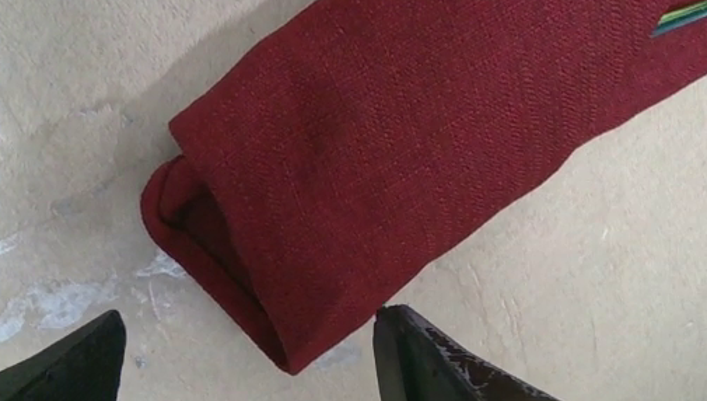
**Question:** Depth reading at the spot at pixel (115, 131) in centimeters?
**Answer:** About 15.7 centimeters.

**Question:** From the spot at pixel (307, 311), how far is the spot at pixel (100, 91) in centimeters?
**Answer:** The distance is about 7.9 centimeters.

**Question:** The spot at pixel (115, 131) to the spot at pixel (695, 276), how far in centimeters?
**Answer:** Approximately 24.0 centimeters.

